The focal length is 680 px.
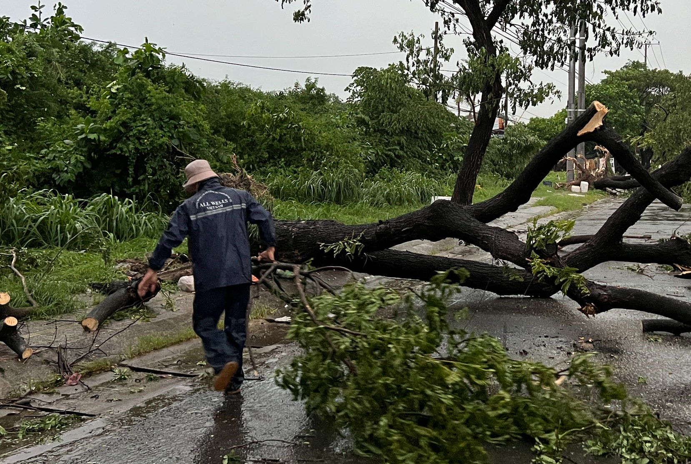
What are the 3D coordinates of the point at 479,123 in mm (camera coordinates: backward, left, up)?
(-11828, -2326, 1883)

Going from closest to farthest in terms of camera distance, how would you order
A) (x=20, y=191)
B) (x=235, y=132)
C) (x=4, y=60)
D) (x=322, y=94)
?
(x=20, y=191)
(x=4, y=60)
(x=235, y=132)
(x=322, y=94)

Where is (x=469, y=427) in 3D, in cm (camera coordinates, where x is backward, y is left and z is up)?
(-364, -66, -104)

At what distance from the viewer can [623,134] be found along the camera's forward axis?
140ft

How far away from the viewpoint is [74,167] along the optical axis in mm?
10414

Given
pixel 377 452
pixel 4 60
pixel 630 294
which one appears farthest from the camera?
pixel 4 60

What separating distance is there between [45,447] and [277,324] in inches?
127

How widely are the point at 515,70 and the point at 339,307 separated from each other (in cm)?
761

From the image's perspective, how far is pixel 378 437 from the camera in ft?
11.8

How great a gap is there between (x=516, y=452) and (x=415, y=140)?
1807 cm

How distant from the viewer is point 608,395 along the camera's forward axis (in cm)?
400

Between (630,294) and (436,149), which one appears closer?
(630,294)

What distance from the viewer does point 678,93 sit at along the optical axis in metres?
21.6

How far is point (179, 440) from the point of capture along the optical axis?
4016mm

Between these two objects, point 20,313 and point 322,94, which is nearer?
point 20,313

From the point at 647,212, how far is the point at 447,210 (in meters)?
14.5

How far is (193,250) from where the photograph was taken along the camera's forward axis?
466cm

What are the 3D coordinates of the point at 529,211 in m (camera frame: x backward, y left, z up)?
(-18.53, -4.98, 0.57)

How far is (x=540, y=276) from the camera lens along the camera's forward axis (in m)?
6.41

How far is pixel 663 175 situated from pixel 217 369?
4.81 metres

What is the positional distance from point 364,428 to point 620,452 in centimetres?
142

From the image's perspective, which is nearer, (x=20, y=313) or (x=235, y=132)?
(x=20, y=313)

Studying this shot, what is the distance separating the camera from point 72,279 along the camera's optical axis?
23.6 feet
